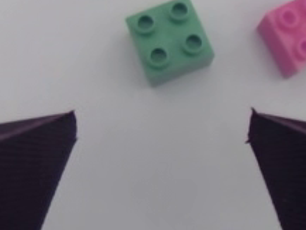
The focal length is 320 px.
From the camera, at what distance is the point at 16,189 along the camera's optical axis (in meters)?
0.08

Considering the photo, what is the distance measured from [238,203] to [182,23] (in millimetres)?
91

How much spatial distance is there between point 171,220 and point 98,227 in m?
0.04

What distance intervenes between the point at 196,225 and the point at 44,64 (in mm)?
112

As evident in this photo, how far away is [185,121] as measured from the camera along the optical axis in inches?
6.05

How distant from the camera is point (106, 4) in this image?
16.0cm

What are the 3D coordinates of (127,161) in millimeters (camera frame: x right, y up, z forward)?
(-12, -23, 155)

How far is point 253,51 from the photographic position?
0.502 feet

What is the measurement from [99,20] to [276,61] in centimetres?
9.4

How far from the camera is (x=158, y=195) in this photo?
0.15 metres

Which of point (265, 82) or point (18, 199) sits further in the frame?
point (265, 82)

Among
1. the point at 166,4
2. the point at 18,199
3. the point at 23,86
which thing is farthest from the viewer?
the point at 23,86

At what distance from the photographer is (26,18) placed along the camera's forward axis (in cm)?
16.2

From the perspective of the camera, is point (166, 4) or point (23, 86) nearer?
point (166, 4)

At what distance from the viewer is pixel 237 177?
15.1 cm

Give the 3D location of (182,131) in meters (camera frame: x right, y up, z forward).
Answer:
(0.014, -0.008, 0.154)

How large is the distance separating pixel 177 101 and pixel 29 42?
8.5 cm

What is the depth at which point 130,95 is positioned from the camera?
156 millimetres

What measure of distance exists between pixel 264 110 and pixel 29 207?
0.12 metres

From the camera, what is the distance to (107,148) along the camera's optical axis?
0.511 ft

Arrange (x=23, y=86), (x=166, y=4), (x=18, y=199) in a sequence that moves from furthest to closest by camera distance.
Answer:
(x=23, y=86), (x=166, y=4), (x=18, y=199)

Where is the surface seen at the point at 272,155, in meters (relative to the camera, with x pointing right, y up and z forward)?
(0.035, -0.013, 0.091)
